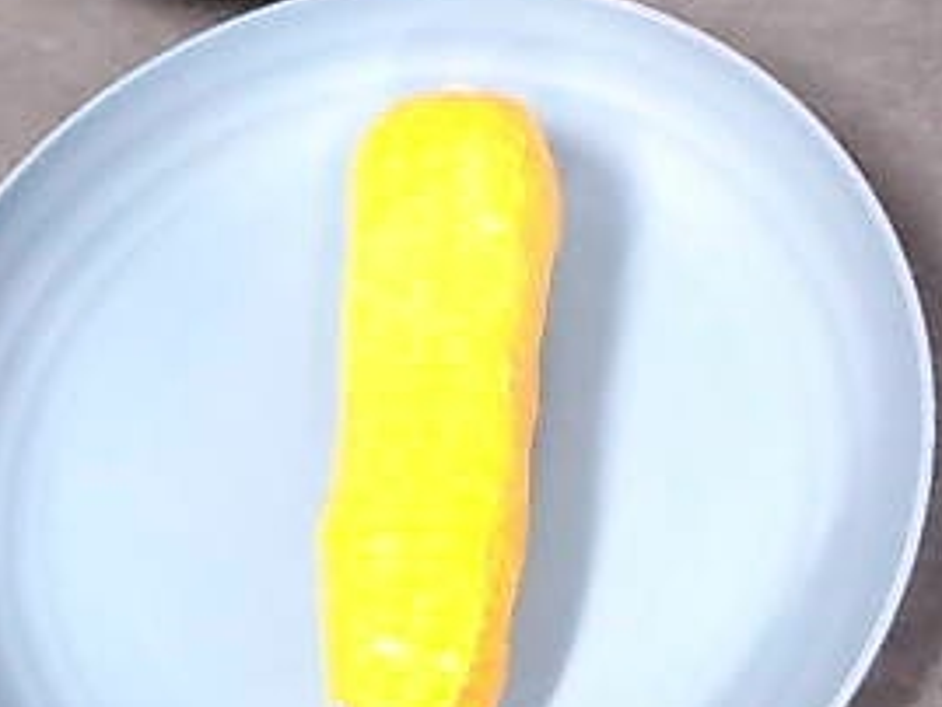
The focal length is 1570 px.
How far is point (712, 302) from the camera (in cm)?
30.2
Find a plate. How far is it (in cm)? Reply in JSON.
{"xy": [103, 435], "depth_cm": 32.7}
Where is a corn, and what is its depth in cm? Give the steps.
Position in the image: (453, 187)
Edges: (342, 430), (527, 446)
Span in the image = √((527 - 342)² + (446 - 430)²) = 186 px
Actual span ≈ 3.3 cm
Distance from the camera = focal length × actual span / span in the image = 1570 × 3.3 / 186 = 27.9 cm
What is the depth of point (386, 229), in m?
0.289
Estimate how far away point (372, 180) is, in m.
0.296
